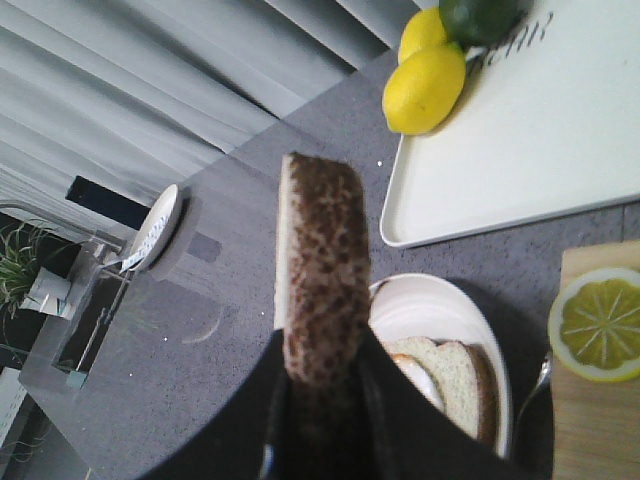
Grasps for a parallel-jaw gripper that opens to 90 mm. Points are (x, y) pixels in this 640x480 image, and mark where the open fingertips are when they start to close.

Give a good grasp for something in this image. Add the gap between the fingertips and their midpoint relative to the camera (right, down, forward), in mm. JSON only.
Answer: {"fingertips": [[379, 107], [460, 56]], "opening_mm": 89, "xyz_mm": [91, -131, 448]}

